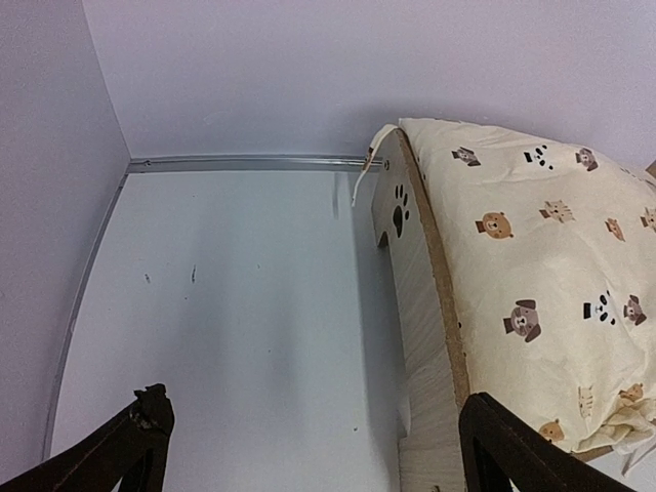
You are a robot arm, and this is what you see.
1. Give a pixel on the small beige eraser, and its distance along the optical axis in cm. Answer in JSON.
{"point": null, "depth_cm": null}
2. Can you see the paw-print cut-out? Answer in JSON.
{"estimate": true}
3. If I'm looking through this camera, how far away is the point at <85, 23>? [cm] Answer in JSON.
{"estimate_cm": 36.2}
